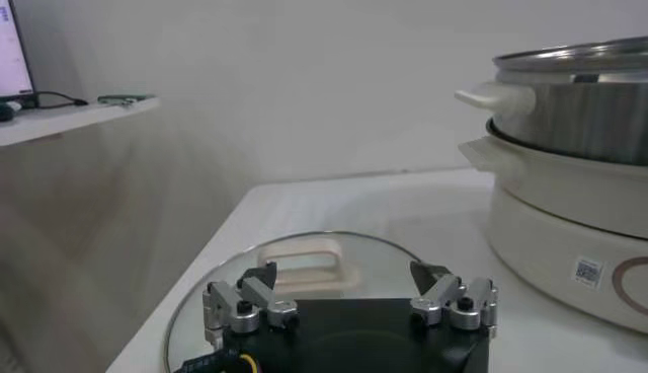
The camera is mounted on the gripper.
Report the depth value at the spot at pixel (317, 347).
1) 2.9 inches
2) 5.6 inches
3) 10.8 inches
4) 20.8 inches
2
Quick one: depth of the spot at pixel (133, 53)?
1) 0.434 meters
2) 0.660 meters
2
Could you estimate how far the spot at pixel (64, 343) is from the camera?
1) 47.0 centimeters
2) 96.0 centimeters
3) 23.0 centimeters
2
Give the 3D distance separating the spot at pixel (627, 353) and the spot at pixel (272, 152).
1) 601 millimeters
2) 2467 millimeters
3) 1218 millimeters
1
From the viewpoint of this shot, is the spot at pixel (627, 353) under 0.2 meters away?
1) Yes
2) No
2
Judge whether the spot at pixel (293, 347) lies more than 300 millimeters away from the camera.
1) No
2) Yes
1
